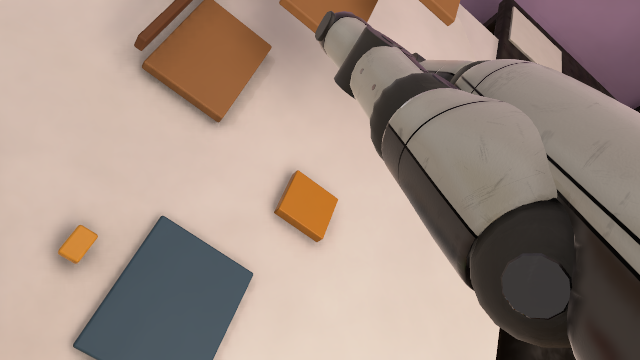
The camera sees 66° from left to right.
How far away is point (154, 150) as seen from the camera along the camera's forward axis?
1.956 feet

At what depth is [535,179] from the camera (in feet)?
0.337

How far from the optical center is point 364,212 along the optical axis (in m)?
0.746

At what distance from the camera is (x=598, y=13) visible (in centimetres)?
156.5

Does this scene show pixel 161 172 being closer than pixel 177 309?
No

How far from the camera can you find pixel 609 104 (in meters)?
0.110

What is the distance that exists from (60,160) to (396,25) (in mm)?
731

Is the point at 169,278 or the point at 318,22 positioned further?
the point at 318,22

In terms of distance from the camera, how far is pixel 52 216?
501mm

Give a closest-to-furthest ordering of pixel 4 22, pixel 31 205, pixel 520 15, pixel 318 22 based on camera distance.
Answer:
pixel 31 205 < pixel 4 22 < pixel 318 22 < pixel 520 15

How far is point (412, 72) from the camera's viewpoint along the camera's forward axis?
0.527 feet

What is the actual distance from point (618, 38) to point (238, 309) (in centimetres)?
159.9

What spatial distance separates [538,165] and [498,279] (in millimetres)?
26

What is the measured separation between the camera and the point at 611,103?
112 millimetres

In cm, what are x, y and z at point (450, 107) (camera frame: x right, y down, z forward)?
(3.4, -1.9, 13.1)

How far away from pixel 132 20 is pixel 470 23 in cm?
96.6

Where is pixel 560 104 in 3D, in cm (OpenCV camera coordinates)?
(5.6, -1.8, 11.5)

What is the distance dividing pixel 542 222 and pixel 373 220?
65.6 cm

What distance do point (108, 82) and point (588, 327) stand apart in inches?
24.27

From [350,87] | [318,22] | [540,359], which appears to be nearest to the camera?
[350,87]

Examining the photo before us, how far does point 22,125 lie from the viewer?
1.716 feet

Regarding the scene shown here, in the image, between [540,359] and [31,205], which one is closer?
[31,205]

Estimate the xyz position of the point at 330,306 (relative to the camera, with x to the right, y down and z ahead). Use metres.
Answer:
(0.014, 0.163, 0.639)
